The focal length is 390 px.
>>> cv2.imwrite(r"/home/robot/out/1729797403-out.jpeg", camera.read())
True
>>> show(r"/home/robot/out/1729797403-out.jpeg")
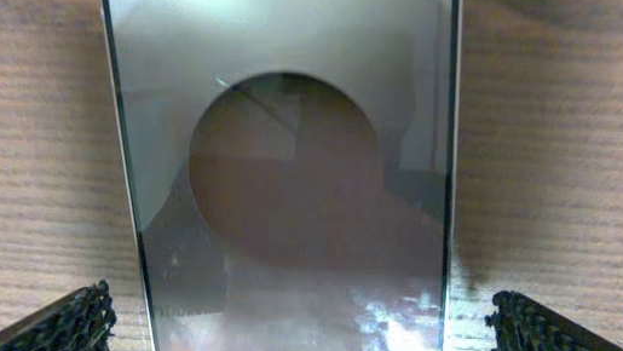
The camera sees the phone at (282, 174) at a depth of 9.8 cm.
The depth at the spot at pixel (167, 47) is 9.2 cm.
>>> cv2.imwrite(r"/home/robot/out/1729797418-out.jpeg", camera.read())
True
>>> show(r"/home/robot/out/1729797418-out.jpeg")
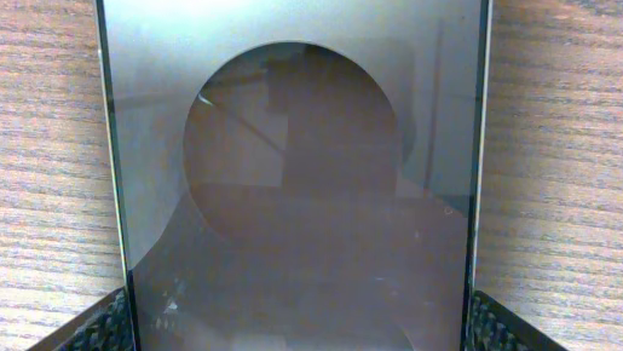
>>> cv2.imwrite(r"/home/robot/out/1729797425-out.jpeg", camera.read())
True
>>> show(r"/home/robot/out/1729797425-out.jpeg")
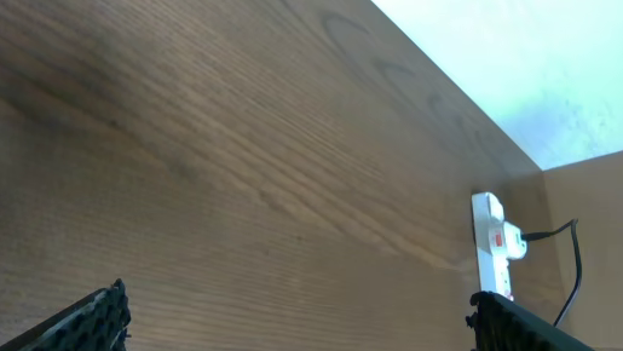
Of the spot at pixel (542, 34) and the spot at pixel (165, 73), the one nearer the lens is the spot at pixel (165, 73).
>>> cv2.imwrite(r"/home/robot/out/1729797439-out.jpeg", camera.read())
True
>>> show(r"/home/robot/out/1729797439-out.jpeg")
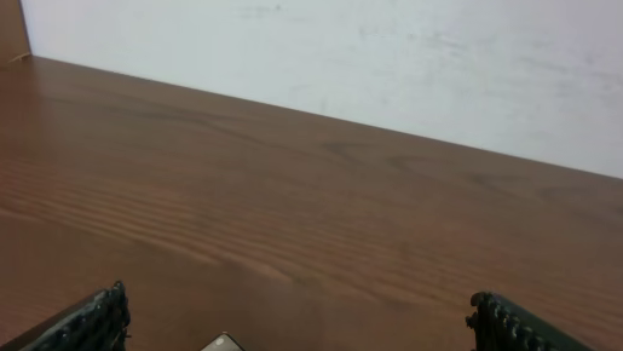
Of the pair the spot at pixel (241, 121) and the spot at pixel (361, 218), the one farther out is the spot at pixel (241, 121).
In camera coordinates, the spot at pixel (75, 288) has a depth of 27.5 cm.
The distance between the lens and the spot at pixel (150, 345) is 25.0 cm.
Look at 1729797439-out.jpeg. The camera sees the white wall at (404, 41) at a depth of 54.5 cm.
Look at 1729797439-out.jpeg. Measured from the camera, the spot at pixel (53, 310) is 25.8 cm away.
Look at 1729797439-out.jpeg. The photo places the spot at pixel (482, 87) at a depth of 56.4 cm.
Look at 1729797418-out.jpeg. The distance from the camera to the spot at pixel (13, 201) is 9.4 cm.
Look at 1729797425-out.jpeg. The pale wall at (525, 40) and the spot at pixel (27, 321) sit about 70.9 cm from each other.
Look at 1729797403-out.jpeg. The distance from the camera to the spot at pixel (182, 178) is 9.9 cm.
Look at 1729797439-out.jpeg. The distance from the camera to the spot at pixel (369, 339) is 28.3 cm.
